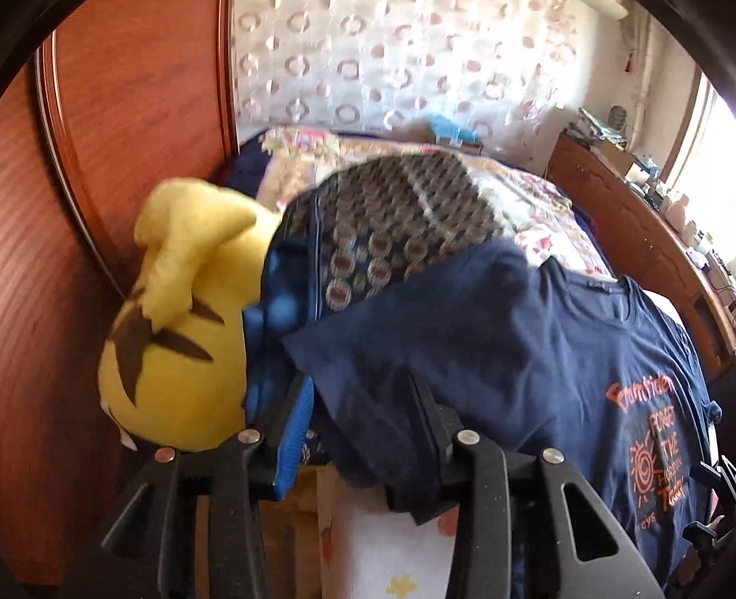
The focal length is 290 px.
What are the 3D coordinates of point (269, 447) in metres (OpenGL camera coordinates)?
(-0.027, -0.041, -0.069)

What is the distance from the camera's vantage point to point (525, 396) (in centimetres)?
11.5

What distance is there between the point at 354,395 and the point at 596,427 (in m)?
0.22

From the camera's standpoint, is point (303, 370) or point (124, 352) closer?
point (303, 370)

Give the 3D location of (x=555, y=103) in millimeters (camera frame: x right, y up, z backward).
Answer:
(1267, 1329, -1310)

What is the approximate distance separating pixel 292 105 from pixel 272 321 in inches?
71.17

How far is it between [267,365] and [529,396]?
12.6 cm

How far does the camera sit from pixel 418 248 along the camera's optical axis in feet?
0.57

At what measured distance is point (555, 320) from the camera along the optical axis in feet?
0.78

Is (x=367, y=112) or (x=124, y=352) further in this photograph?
(x=367, y=112)

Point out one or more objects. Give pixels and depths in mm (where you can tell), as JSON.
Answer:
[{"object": "dark circle-patterned cushion", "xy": [390, 222], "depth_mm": 184}, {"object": "yellow plush toy", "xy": [179, 325], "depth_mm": 258}, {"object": "cluttered wooden desk", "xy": [649, 222]}]

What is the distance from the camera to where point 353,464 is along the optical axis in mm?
110

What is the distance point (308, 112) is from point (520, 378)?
186.0 cm

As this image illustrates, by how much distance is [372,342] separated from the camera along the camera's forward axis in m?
0.14

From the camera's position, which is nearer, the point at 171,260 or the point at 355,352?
the point at 355,352

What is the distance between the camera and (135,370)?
8.21 inches

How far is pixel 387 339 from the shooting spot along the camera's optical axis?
0.14 m

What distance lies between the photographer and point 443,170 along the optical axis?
0.26 meters
